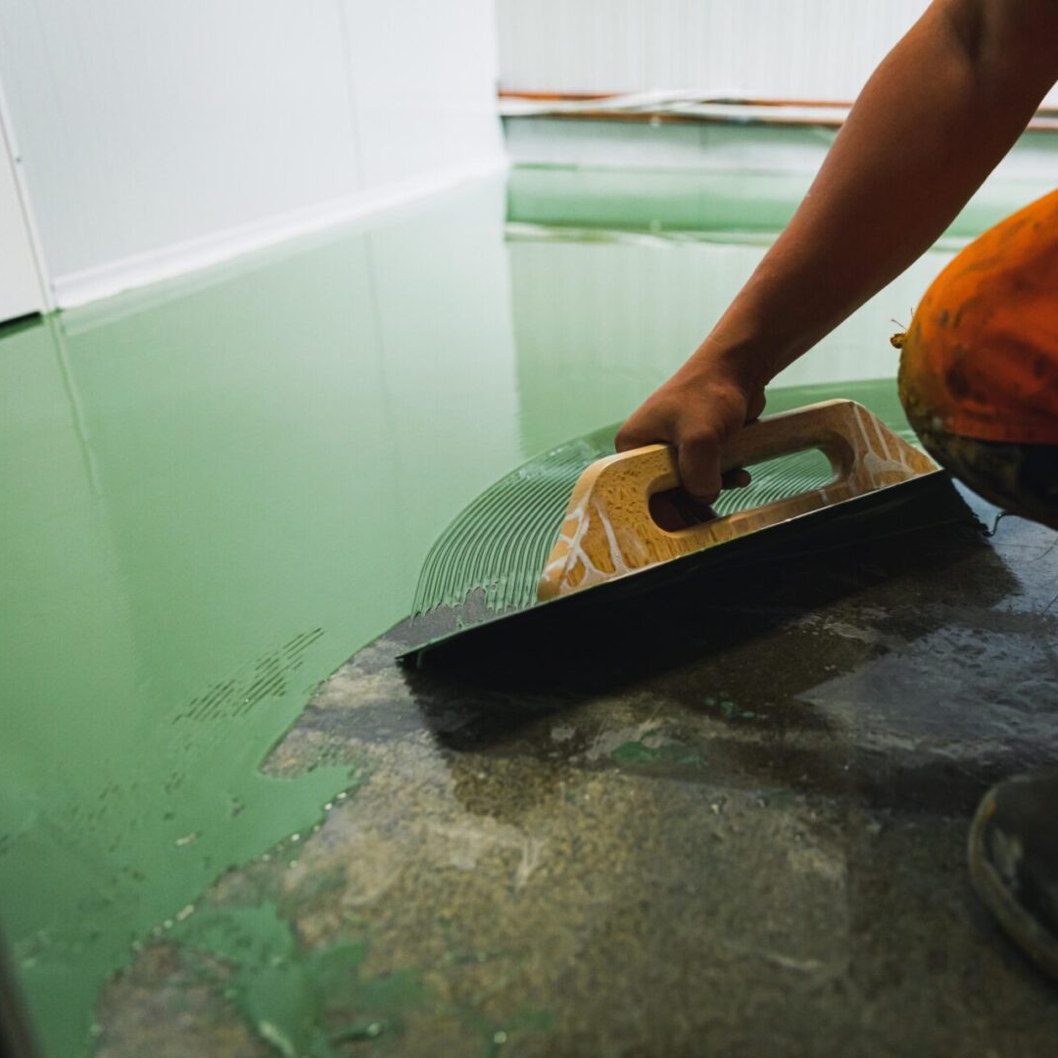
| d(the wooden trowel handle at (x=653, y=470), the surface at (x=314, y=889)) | 43.5 centimeters |
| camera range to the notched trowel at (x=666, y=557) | 104.6 centimeters |
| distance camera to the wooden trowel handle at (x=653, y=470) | 103.0 centimeters |
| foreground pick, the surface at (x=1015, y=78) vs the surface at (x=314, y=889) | The surface at (x=314, y=889) |
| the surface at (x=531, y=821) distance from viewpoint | 81.8 centimeters |
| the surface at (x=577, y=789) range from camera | 84.5 centimeters |
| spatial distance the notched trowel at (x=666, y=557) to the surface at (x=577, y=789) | 26.2 centimeters |
